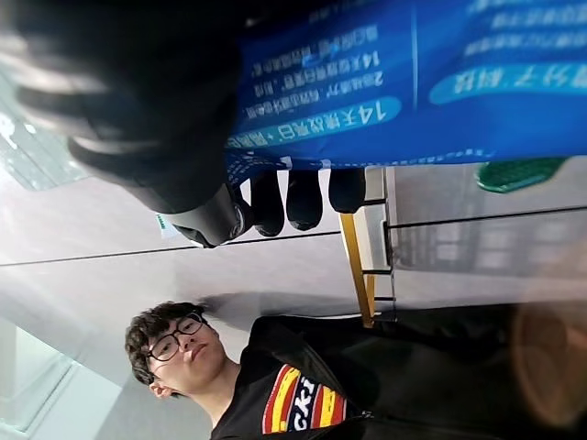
Is the spot at (234, 185) further away from the camera than the spot at (308, 268)? True or false? -> false
Quick check: how far is the spot at (485, 144) from the spot at (203, 220) in m? -> 0.085
Tell me if the spot at (203, 220) is farther away than the spot at (331, 350). True or false? -> false
Report the depth value at the spot at (485, 144). (Unit: m) -> 0.083
How far into the scene is the spot at (406, 269), counting from the camera in m? -> 0.458
Could you work out the distance between the spot at (308, 268) and the spot at (292, 148) in m? -> 0.437
How far off is the spot at (292, 148) from whoever took this picture in m? -> 0.088
